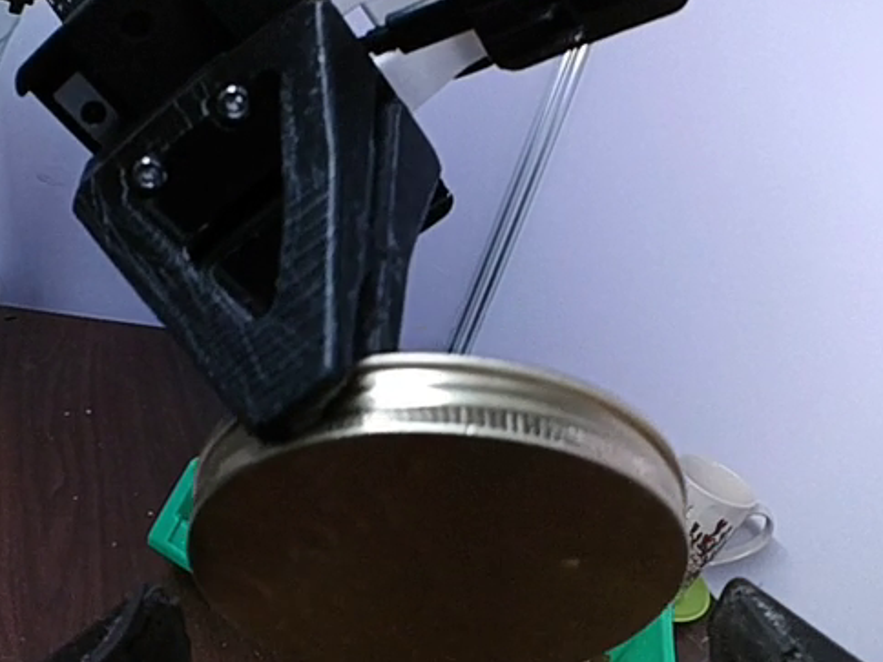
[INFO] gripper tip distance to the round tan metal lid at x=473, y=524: 2.6 cm
